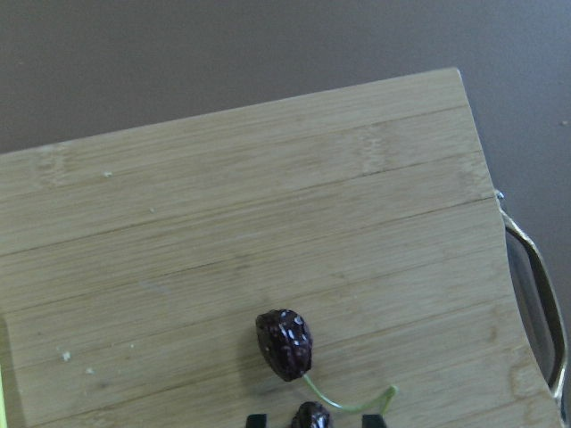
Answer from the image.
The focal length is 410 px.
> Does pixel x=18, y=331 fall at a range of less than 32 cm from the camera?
Yes
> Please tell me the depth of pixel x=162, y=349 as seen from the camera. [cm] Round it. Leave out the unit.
18
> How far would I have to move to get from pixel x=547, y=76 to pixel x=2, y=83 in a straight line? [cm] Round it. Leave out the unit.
27
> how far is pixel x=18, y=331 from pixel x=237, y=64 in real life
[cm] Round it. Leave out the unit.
15
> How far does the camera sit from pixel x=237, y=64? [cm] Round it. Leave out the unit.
20
